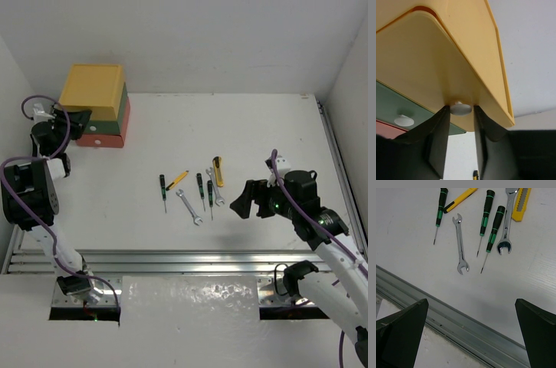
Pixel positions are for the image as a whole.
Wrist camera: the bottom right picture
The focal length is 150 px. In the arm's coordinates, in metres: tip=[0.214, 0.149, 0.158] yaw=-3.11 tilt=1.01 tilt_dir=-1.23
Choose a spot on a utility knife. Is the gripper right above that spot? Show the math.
Utility knife: pixel (522, 203)
Spot straight below the gripper: (509, 297)
Offset right in the image ~ 0.035 m
Offset up in the image ~ 0.190 m
Image right, in the arm's axes = (cos(yaw), sin(yaw)) = (cos(-3.11), sin(-3.11)) = (-1.000, -0.032)
Image up, in the arm's axes = (-sin(yaw), cos(yaw)) = (0.032, -1.000)
Move = offset right * image right + offset up * image up = 0.035 * (-1.000, -0.032) + 0.190 * (0.032, -1.000) = (-0.029, -0.191) m
Target = tip + move = (0.214, 0.149) + (-0.029, -0.191) = (0.185, -0.042) m
Distance to move = sqrt((-0.029)**2 + (-0.191)**2) = 0.193 m
Lined up (within 0.02 m)? 0.193 >= 0.02, so no
